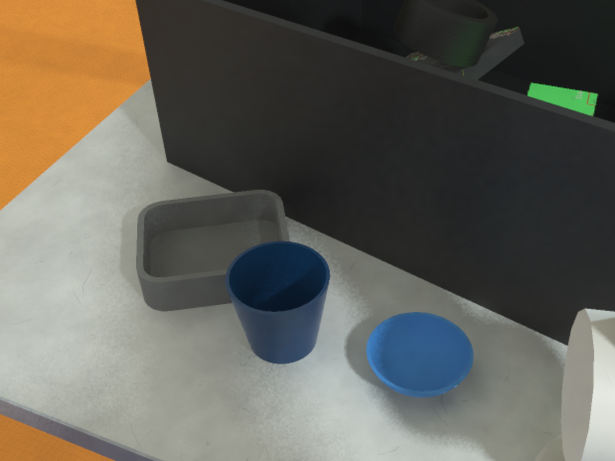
| depth of the bowl near (419, 354) | 67.1 cm |
| 3D dist the bowl near (419, 354) to the tray near (201, 244) | 25.5 cm |
| camera depth of the tray near (201, 244) | 79.0 cm |
| sensor-to-cup near (279, 289) distance | 70.2 cm |
| the spot at pixel (493, 446) camera distance | 60.3 cm |
| the spot at pixel (508, 288) camera distance | 68.2 cm |
| range to the spot at pixel (546, 64) | 97.8 cm |
